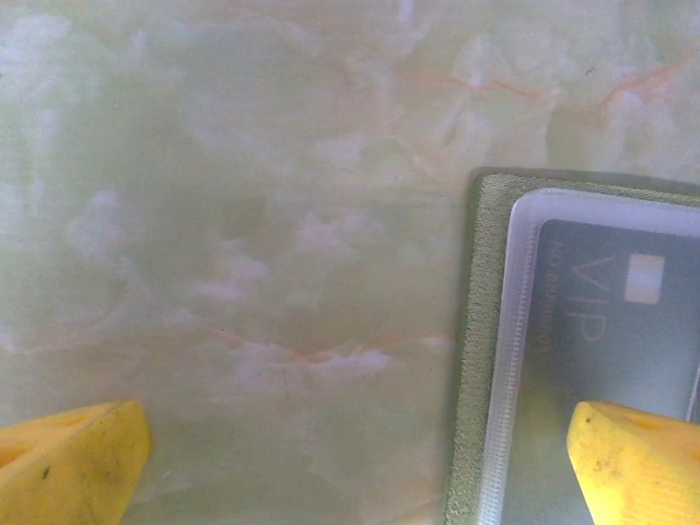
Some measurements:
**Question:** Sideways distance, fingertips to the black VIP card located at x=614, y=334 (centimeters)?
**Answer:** 6.1 centimeters to the right

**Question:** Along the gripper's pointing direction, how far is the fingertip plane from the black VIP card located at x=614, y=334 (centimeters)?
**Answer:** 1.2 centimeters

